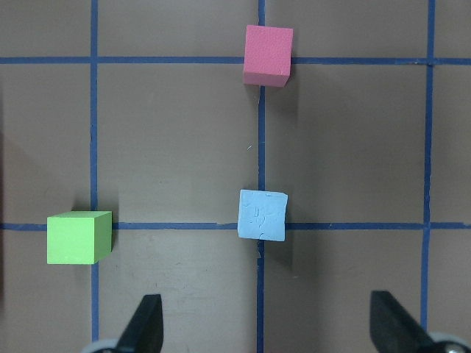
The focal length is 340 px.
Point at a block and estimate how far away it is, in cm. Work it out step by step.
Location: (267, 59)
Endpoints: (265, 85), (270, 27)
Span in the image = sqrt((270 - 265)^2 + (85 - 27)^2) = 58 px
Actual span ≈ 7.6 cm
Depth = focal length * actual span / span in the image = 340 * 7.6 / 58 = 44.6 cm
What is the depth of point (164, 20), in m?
0.49
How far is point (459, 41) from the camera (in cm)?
49.0
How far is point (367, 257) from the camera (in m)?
0.50
